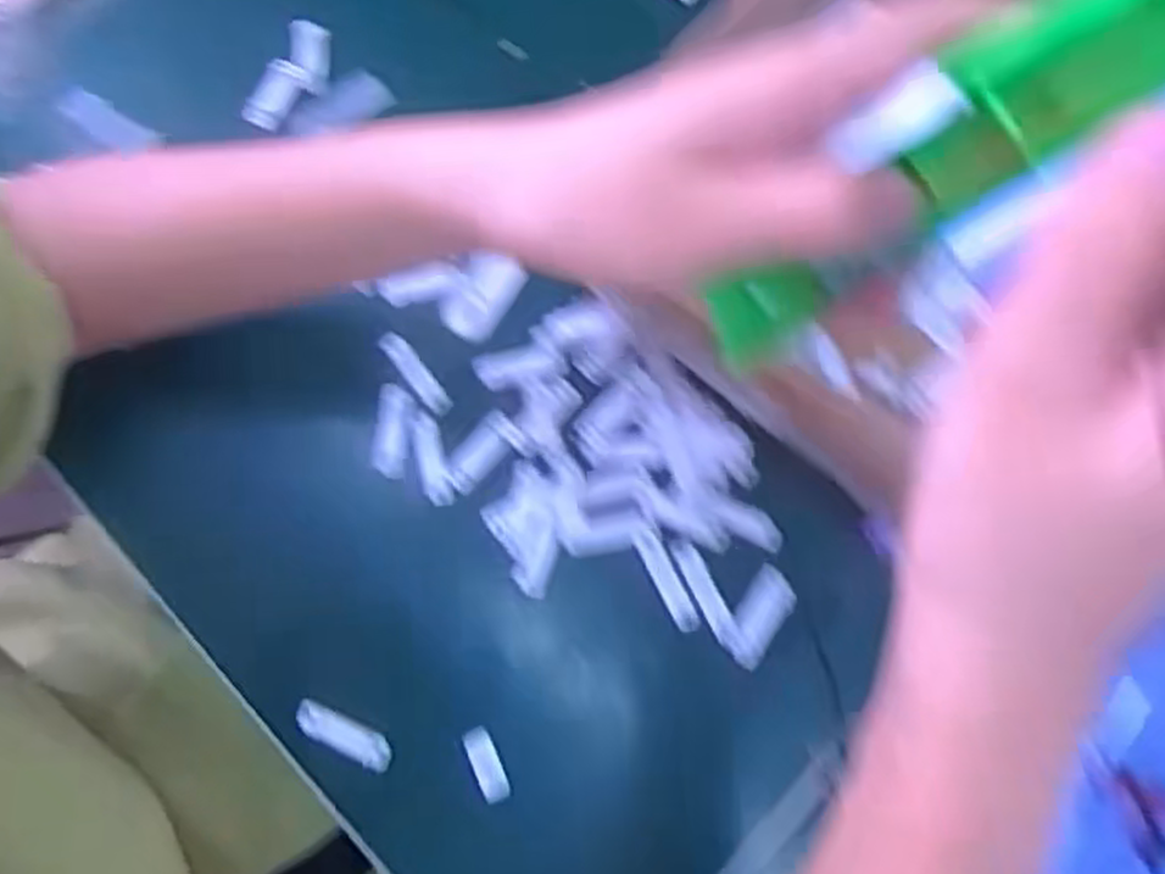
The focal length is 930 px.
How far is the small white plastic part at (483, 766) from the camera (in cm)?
36.7
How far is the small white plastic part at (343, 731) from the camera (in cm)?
36.9
